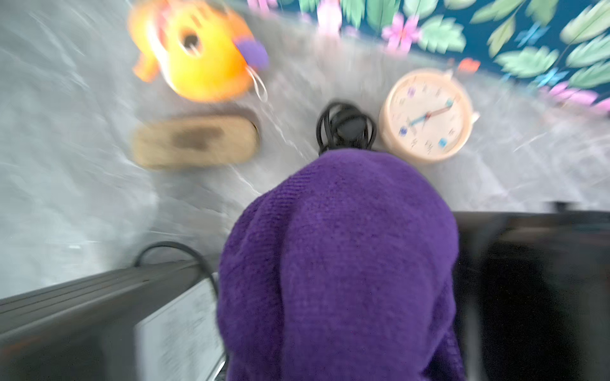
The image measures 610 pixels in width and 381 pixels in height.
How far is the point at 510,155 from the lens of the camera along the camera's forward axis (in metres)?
0.345

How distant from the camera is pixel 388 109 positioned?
30.1 cm

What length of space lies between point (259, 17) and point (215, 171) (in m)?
0.253

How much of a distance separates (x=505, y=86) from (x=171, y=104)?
544mm

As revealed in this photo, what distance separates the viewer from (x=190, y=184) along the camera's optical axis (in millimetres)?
308

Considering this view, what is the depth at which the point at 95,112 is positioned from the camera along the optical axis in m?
0.316

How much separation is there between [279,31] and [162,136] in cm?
24.0

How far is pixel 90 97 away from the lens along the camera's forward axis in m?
0.319

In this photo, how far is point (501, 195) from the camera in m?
0.331

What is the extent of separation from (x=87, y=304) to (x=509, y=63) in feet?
1.751

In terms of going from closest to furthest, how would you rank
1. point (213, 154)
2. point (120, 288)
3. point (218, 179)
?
point (120, 288) < point (213, 154) < point (218, 179)

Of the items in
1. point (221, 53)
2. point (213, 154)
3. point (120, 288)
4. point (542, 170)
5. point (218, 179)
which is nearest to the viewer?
point (120, 288)

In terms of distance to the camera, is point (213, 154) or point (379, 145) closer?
point (213, 154)

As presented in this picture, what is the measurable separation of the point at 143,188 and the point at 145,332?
0.233m

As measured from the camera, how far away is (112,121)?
0.316 metres

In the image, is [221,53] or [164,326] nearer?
[164,326]

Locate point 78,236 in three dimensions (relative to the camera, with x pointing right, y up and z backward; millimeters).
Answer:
(-324, -66, -292)

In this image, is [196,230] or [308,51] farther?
[308,51]

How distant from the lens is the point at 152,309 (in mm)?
145

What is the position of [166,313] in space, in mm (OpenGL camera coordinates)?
(-108, -87, -155)

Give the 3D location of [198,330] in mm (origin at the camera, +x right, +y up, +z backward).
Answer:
(-104, -122, -191)

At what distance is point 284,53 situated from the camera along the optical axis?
348 millimetres

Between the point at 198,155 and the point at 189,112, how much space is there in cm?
8.9
